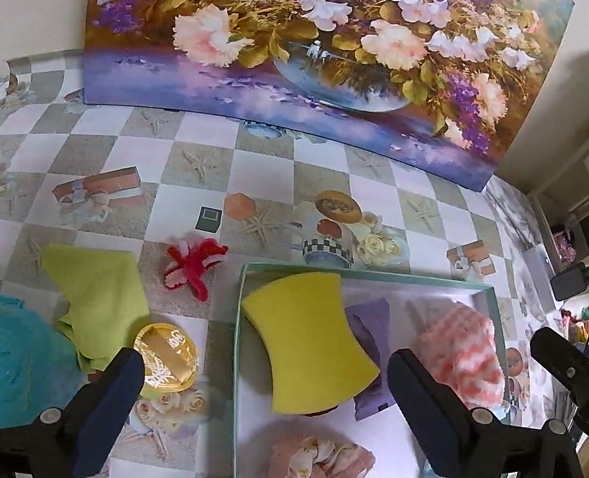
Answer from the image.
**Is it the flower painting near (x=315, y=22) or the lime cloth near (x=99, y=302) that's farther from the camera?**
the flower painting

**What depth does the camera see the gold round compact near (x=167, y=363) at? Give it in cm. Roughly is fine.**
~19 cm

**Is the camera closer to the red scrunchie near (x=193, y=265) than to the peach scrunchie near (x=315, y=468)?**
no

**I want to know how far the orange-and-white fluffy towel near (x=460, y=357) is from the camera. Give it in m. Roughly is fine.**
~0.20 m

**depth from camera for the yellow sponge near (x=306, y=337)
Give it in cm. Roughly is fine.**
~20 cm

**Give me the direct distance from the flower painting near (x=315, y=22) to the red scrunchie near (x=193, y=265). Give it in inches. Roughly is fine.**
~11 in

